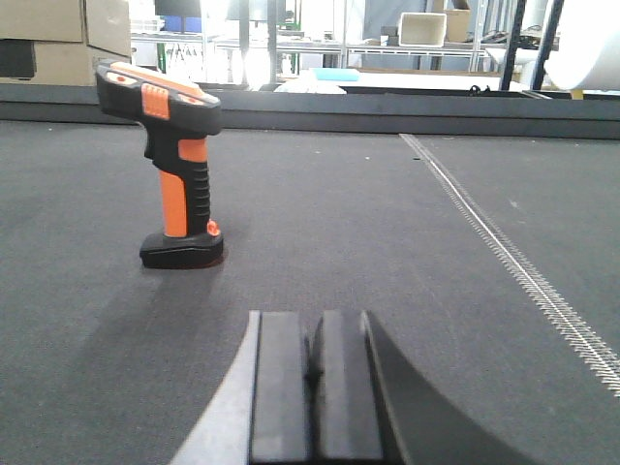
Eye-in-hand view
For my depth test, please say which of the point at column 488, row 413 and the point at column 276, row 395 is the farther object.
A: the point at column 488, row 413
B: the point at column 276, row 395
A
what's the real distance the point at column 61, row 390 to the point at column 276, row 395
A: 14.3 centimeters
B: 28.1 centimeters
B
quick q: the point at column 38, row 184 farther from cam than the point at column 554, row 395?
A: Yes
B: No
A
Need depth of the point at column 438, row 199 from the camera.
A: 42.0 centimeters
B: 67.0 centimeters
B
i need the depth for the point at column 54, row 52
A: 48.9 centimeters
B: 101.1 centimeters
B
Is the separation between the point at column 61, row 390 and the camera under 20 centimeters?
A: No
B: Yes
A
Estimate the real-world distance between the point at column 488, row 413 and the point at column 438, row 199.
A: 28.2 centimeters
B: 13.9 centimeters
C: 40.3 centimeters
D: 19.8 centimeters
C
